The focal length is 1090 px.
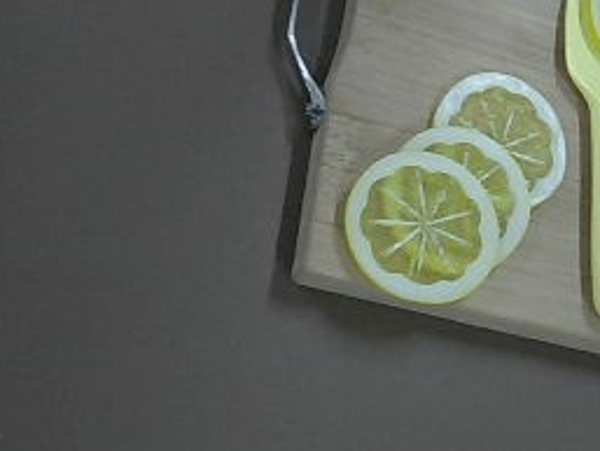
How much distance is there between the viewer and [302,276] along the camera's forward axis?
0.395 m

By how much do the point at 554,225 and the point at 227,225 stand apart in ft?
0.423

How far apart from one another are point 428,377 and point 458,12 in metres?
0.150

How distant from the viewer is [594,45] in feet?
1.472

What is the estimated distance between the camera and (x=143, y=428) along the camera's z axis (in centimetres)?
37.6

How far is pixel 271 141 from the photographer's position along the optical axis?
42.0 centimetres

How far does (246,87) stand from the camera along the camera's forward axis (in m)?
0.424

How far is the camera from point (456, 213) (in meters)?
0.403

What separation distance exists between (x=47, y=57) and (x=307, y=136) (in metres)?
0.100

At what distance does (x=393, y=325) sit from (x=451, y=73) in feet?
0.342

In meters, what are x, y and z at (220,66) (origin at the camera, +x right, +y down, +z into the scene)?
(-0.031, -0.062, 0.423)

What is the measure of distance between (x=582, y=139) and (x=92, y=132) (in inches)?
7.71

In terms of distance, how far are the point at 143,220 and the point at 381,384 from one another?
0.105 metres

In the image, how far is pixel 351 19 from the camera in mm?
428

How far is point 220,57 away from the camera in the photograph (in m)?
0.424

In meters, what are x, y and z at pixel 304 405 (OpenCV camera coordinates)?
(0.002, 0.064, 0.394)

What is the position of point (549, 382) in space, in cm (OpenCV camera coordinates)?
(9.8, 6.1, 42.3)

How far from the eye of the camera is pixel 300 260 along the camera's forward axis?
394 millimetres
